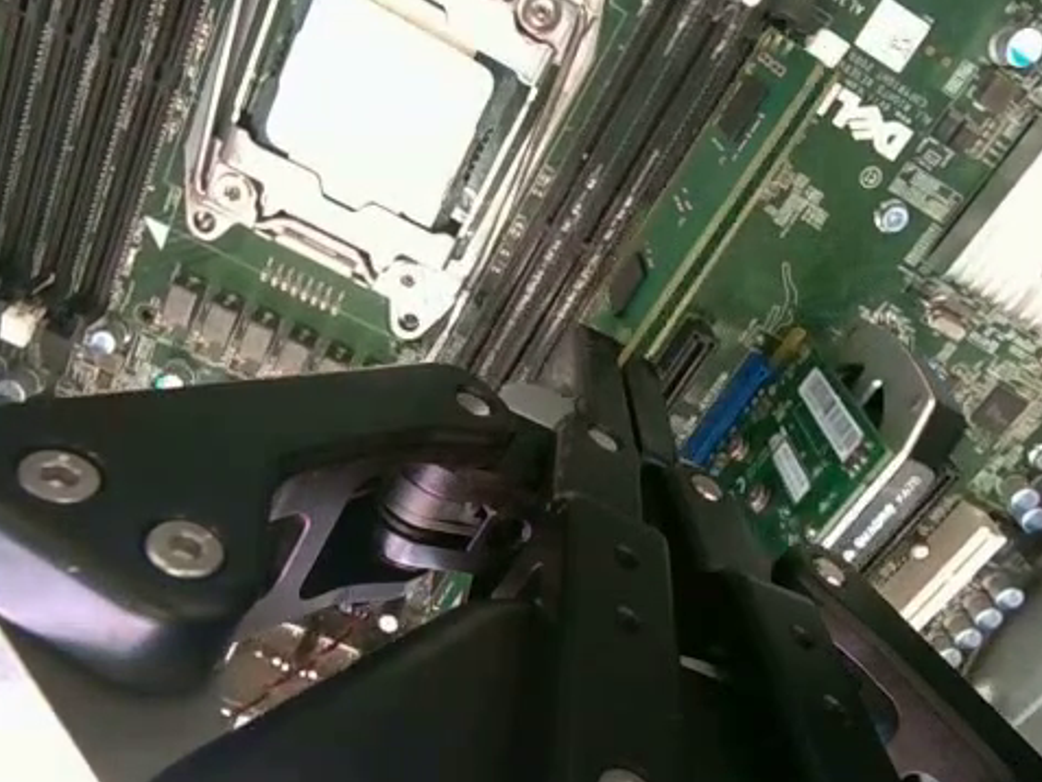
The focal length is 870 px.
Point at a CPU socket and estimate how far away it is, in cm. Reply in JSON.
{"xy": [400, 70], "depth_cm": 19.1}
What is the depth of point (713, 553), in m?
0.114
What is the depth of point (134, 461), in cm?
8.0
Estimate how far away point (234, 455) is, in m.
0.087
